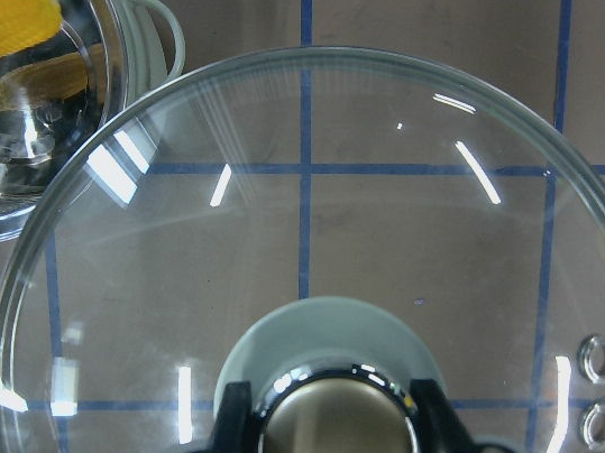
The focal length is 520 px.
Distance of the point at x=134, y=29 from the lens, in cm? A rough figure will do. 37 centimetres
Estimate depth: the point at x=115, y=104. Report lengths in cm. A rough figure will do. 36 centimetres
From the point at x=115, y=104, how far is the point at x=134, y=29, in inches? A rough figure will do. 2 inches
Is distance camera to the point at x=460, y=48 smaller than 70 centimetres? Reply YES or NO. YES
